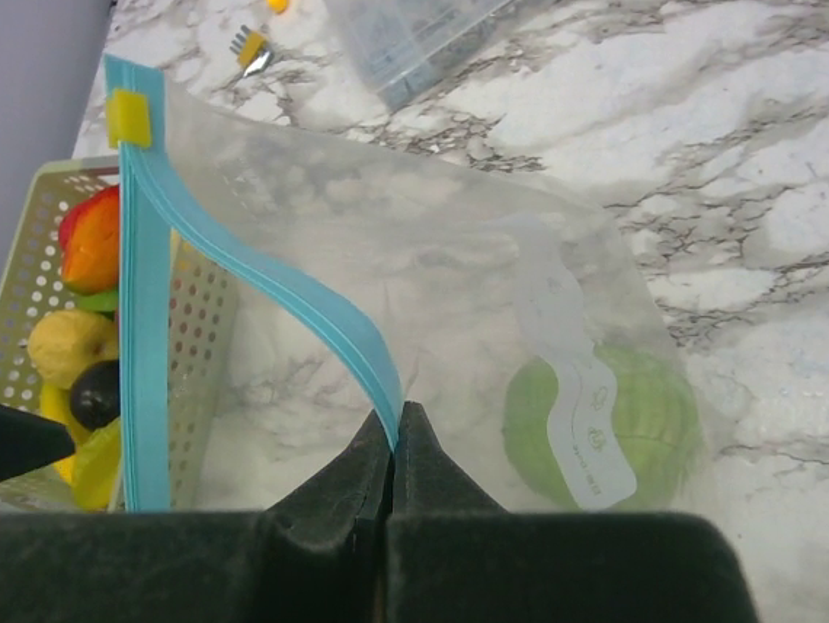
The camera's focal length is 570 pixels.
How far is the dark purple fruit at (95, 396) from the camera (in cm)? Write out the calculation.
True size ~ 5.2 cm
Edges: (95, 364), (95, 428)
Size in pixels = 428 - 364 = 64 px
Distance = focal length * true size / size in pixels = 570 * 5.2 / 64 = 46.3 cm
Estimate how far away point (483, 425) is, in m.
0.373
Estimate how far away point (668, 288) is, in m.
0.349
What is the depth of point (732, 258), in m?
0.338
